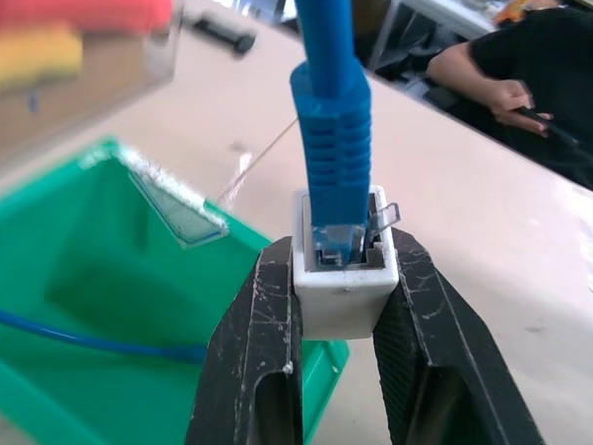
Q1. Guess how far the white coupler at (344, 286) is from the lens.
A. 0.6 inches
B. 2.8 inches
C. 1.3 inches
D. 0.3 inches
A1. B. 2.8 inches

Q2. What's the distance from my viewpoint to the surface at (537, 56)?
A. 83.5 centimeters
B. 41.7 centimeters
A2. A. 83.5 centimeters

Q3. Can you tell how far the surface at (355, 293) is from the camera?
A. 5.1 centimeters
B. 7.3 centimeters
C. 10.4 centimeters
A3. B. 7.3 centimeters

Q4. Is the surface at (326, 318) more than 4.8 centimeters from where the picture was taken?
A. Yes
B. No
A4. A. Yes

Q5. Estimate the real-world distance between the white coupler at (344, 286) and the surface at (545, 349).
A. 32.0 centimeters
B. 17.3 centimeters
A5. A. 32.0 centimeters

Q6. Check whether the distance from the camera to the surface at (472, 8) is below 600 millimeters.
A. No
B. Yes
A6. A. No

